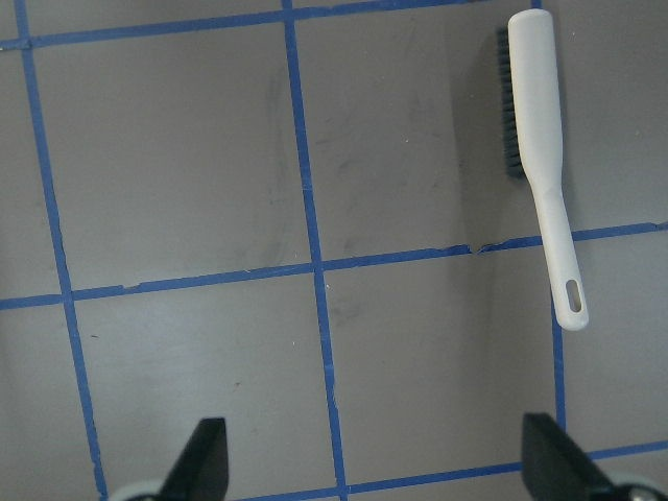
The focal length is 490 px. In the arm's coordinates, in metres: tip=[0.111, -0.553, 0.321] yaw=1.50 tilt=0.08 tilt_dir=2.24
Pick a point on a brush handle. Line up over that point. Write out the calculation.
Brush handle: pixel (571, 310)
Where the gripper would land: (333, 293)
Error right in the picture ≈ 0.198 m
Error up in the picture ≈ -0.009 m
Picture right, in the arm's axes = (cos(yaw), sin(yaw)) = (cos(1.50), sin(1.50)) = (0.071, 0.997)
Picture up, in the arm's axes = (-sin(yaw), cos(yaw)) = (-0.997, 0.071)
Move = error right × picture right + error up × picture up = 0.198 × (0.071, 0.997) + (-0.009) × (-0.997, 0.071) = (0.023, 0.197) m
Target = tip + move = (0.111, -0.553) + (0.023, 0.197) = (0.134, -0.356) m
Length of the move = √(0.023² + 0.197²) = 0.198 m
Already lined up (within 0.02 m)? 0.198 ≥ 0.02, so no
